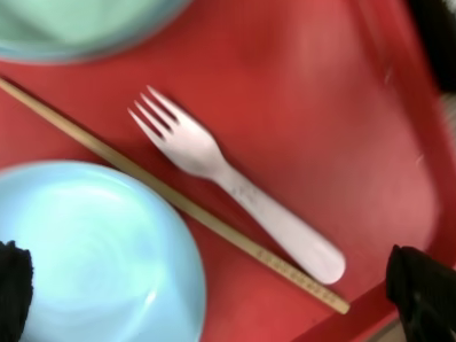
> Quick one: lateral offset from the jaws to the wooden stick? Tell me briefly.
2.2 cm to the left, more or less.
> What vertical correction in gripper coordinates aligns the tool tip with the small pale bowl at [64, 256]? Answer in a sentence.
Shift 6.7 cm down.
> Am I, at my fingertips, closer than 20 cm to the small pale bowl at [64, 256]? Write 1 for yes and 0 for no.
1
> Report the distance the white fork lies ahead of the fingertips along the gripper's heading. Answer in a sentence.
I'd say 10.4 cm.
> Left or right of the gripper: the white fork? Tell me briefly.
My answer: right.
